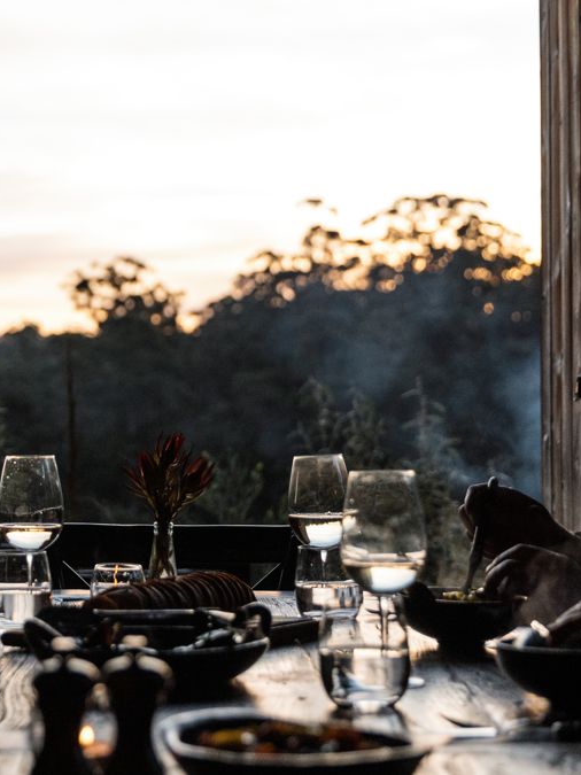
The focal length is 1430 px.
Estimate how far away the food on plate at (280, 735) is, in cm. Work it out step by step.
Opposite edges: (194, 742), (387, 742)
Real size ≈ 15.3 cm
Size in pixels = 387 − 194 = 193 px
Depth = focal length × real size / size in pixels = 1430 × 15.3 / 193 = 113.4 cm
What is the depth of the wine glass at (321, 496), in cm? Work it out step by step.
Opposite edges: (321, 454), (311, 549)
Real size ≈ 16.0 cm
Size in pixels = √((321 − 311)² + (549 − 454)²) = 96 px
Depth = focal length × real size / size in pixels = 1430 × 16.0 / 96 = 238.3 cm
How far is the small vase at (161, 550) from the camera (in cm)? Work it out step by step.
Opposite edges: (163, 521), (163, 579)
Real size ≈ 10.9 cm
Size in pixels = 579 − 521 = 58 px
Depth = focal length × real size / size in pixels = 1430 × 10.9 / 58 = 268.7 cm
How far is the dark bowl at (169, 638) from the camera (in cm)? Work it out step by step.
Opposite edges: (23, 642), (270, 639)
Real size ≈ 30.1 cm
Size in pixels = √((270 − 23)² + (642 − 639)²) = 247 px
Depth = focal length × real size / size in pixels = 1430 × 30.1 / 247 = 174.3 cm
